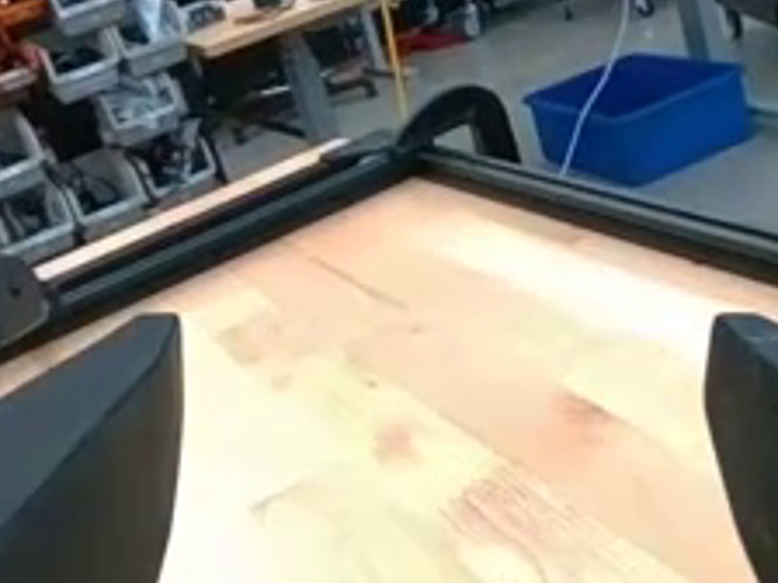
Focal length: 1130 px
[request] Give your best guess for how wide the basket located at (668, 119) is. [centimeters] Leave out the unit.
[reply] 53.4
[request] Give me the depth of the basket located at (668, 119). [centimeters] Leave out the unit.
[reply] 286.9
